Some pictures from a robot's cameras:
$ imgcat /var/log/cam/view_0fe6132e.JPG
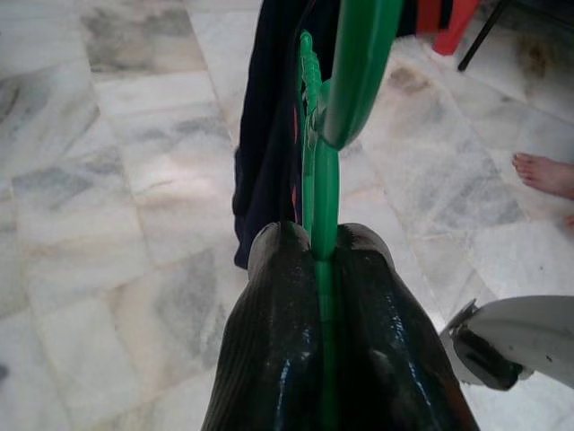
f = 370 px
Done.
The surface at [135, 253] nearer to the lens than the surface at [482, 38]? yes
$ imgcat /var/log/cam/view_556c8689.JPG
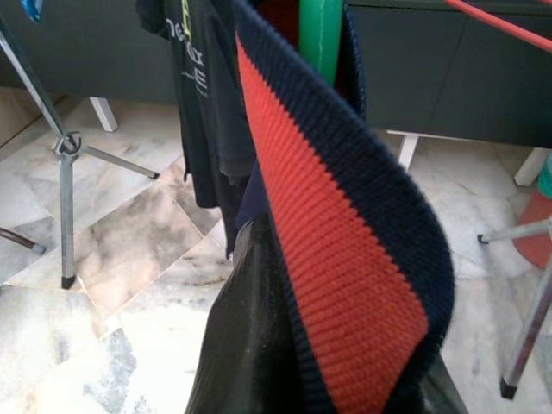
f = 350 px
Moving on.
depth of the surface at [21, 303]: 858 millimeters or so.
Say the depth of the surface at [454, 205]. Close to 1031 millimeters.
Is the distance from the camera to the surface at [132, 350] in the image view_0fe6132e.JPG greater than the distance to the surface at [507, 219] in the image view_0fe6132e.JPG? no
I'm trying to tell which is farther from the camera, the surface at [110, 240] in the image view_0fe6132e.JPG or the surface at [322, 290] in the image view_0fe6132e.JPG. I think the surface at [110, 240] in the image view_0fe6132e.JPG.
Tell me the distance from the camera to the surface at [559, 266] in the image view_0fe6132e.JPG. The depth is 856 millimeters.
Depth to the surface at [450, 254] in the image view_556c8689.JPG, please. The depth is 56 millimeters.
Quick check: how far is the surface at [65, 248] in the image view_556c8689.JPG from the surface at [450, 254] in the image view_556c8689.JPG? Around 977 millimeters, point to point.
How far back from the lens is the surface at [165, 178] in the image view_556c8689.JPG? That's 1146 millimeters.
